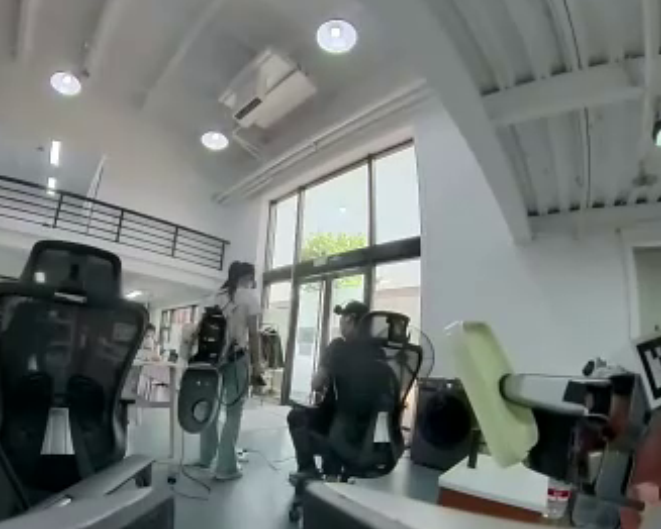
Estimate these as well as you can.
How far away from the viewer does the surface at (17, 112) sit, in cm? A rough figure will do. 384 cm.
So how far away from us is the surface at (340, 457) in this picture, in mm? 1359 mm.
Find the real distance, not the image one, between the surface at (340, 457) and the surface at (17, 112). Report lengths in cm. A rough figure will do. 756 cm.
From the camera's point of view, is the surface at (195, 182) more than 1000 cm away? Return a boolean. False
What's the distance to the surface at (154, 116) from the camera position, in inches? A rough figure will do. 228 in.
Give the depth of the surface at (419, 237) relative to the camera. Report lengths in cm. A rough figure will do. 461 cm.
